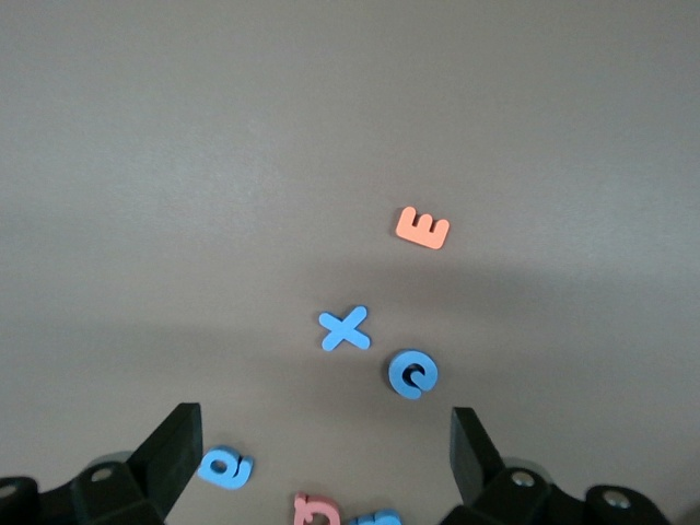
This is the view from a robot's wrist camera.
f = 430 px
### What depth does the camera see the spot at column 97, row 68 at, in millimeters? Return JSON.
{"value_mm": 267}

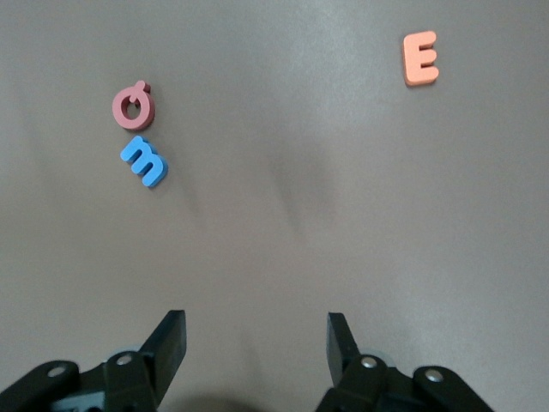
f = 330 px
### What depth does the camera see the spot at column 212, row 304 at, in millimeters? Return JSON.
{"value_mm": 266}

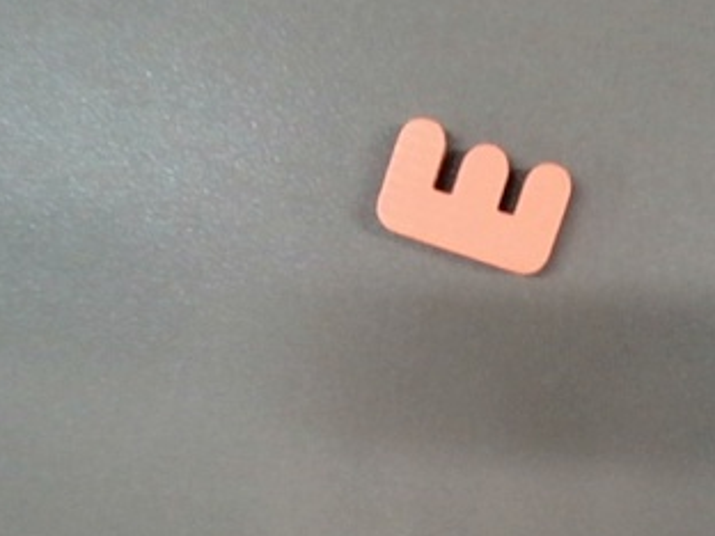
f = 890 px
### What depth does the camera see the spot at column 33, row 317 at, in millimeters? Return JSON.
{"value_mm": 175}

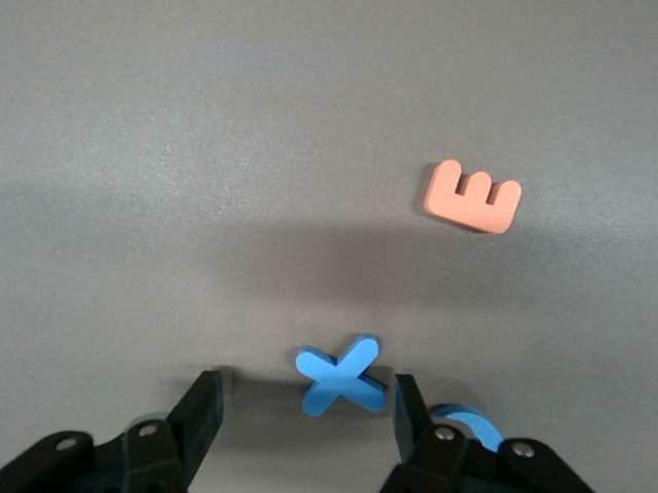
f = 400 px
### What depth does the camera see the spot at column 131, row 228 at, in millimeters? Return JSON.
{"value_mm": 152}

